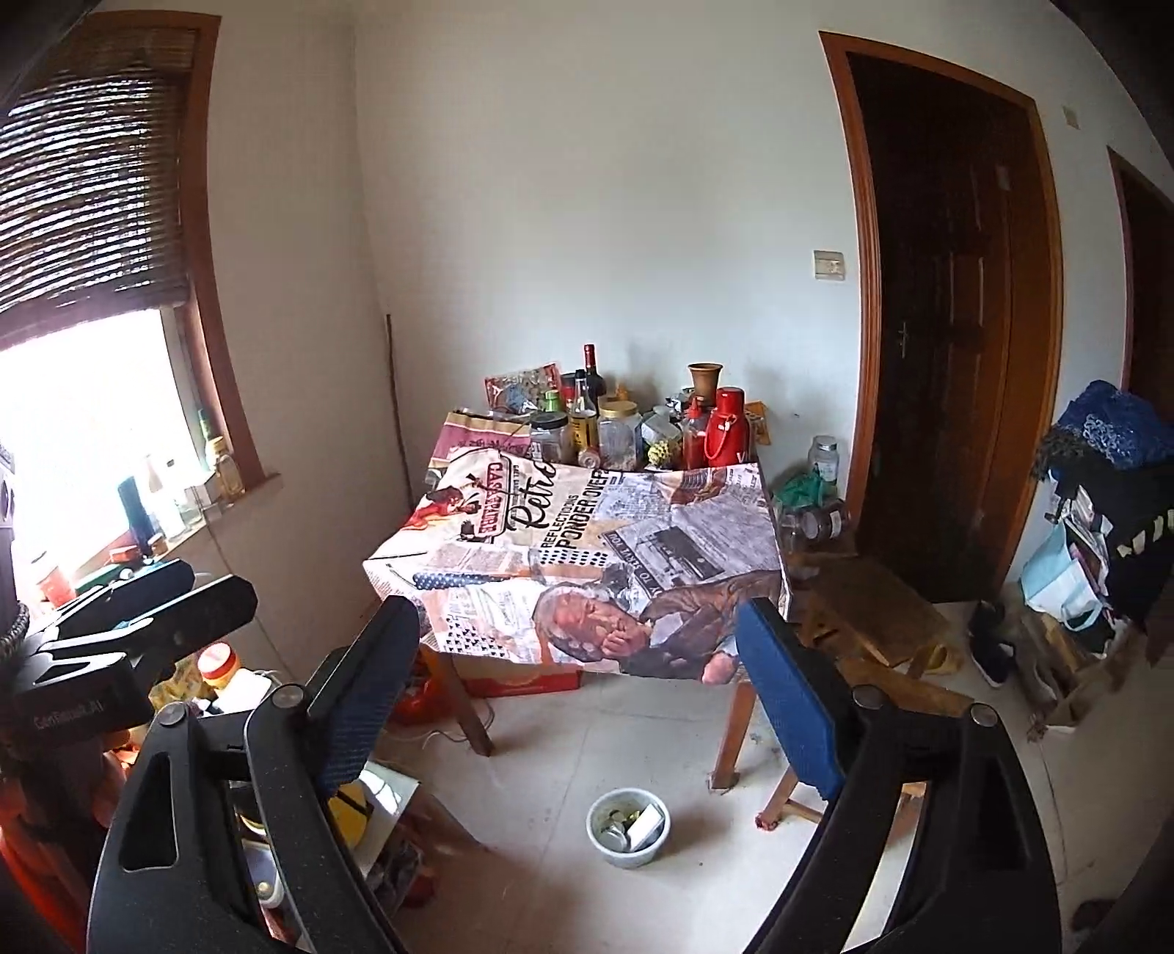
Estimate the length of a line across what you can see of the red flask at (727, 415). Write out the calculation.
Physical span ≈ 16.6 cm
Edge pixels: (727, 387), (727, 465)
Span in pixels = 465 − 387 = 78 px
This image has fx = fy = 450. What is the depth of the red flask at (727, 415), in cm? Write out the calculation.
Distance from the camera = focal length × physical span ÷ span in pixels = 450 × 16.6 ÷ 78 = 95.8 cm
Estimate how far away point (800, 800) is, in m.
0.829
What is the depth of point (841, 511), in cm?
105.3
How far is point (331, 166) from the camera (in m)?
0.966
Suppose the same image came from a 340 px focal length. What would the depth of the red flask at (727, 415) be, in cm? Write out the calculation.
Distance from the camera = focal length × physical span ÷ span in pixels = 340 × 16.6 ÷ 78 = 72.4 cm
